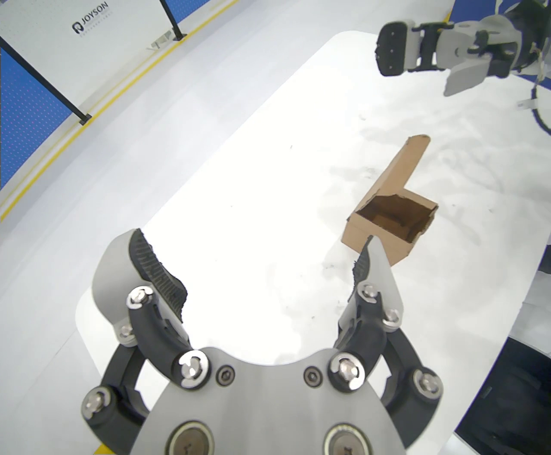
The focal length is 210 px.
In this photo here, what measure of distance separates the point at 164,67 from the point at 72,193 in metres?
1.55

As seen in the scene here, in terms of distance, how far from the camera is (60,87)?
1747 millimetres

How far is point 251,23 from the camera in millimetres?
1994

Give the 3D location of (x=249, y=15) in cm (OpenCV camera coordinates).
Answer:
(-19.8, -234.7, 208.6)

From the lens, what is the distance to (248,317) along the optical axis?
32.4 cm

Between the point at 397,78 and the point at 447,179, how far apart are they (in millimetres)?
275

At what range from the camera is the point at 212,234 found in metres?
0.39

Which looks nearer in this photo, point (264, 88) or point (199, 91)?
point (264, 88)

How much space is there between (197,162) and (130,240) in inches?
58.99

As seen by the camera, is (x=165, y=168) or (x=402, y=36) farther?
(x=165, y=168)

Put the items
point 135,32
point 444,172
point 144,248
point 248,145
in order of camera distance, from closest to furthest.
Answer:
point 144,248 → point 444,172 → point 248,145 → point 135,32

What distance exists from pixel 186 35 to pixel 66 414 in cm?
352.3

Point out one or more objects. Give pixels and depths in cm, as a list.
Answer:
- table (258,194): 40.6 cm
- carton (388,220): 32.3 cm

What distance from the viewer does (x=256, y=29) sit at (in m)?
1.94

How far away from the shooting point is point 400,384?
68 millimetres

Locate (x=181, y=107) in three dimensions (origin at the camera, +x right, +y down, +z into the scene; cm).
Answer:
(-73.4, -106.2, 171.8)

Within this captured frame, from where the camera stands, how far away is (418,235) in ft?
0.80

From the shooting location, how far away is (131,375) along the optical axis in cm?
7.1
